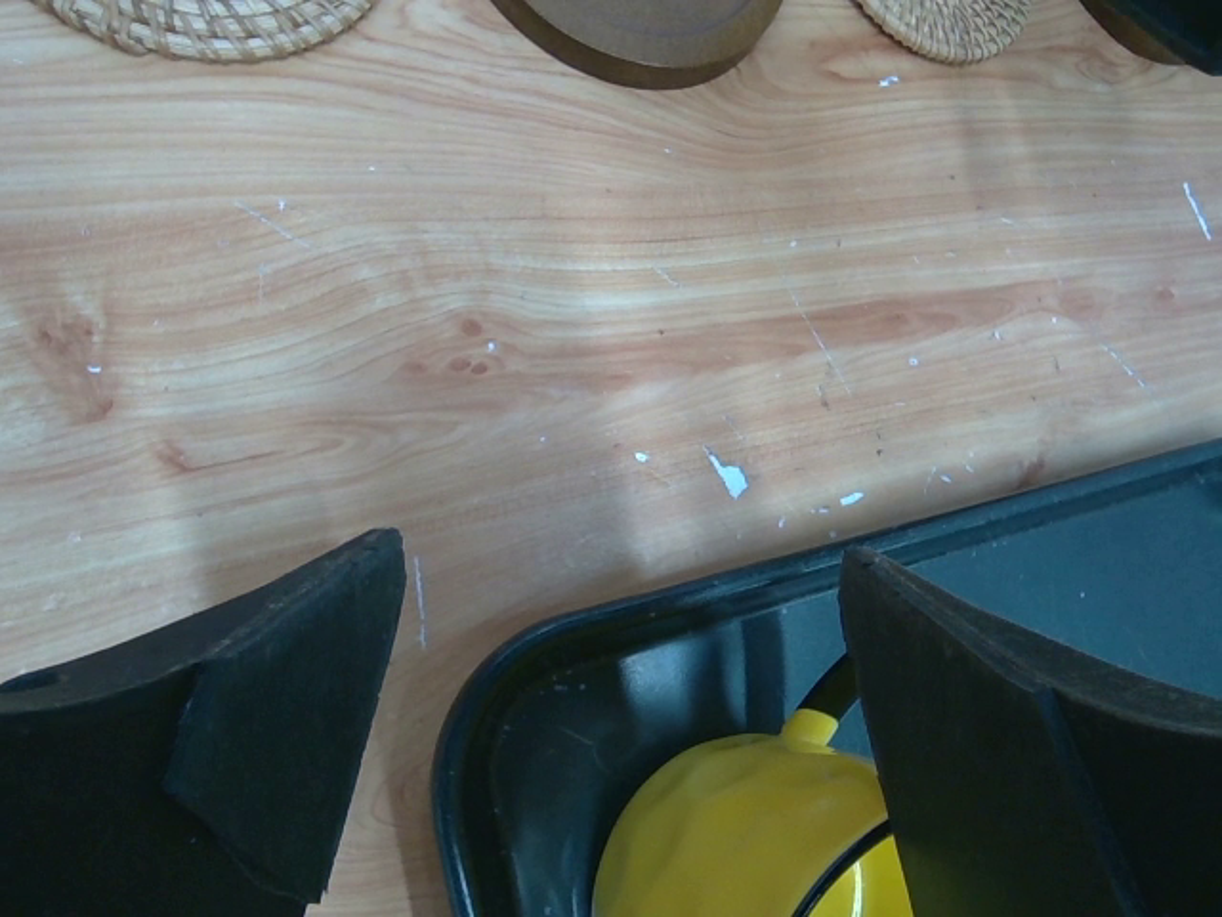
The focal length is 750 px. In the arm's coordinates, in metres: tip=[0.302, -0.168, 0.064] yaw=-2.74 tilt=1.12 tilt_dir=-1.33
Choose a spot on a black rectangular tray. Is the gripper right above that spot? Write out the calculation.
Black rectangular tray: at (1100, 562)
Spot straight below the gripper: (558, 575)
Offset right in the picture ≈ 0.195 m
Offset up in the picture ≈ 0.014 m
Picture right, in the arm's axes = (cos(yaw), sin(yaw)) = (cos(-2.74), sin(-2.74)) = (-0.920, -0.391)
Picture up, in the arm's axes = (-sin(yaw), cos(yaw)) = (0.391, -0.920)
Move = offset right × picture right + offset up × picture up = 0.195 × (-0.920, -0.391) + 0.014 × (0.391, -0.920) = (-0.174, -0.089) m
Target = tip + move = (0.302, -0.168) + (-0.174, -0.089) = (0.128, -0.257) m
Distance to move = √((-0.174)² + (-0.089)²) = 0.195 m
Lined up (within 0.02 m)? 0.195 ≥ 0.02, so no
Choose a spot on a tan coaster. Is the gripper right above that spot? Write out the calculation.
Tan coaster: at (944, 29)
Spot straight below the gripper: (558, 575)
Offset right in the picture ≈ 0.129 m
Offset up in the picture ≈ 0.201 m
Picture right, in the arm's axes = (cos(yaw), sin(yaw)) = (cos(-2.74), sin(-2.74)) = (-0.920, -0.391)
Picture up, in the arm's axes = (-sin(yaw), cos(yaw)) = (0.391, -0.920)
Move = offset right × picture right + offset up × picture up = 0.129 × (-0.920, -0.391) + 0.201 × (0.391, -0.920) = (-0.040, -0.235) m
Target = tip + move = (0.302, -0.168) + (-0.040, -0.235) = (0.262, -0.403) m
Distance to move = √((-0.040)² + (-0.235)²) = 0.238 m
Lined up (within 0.02 m)? 0.238 ≥ 0.02, so no
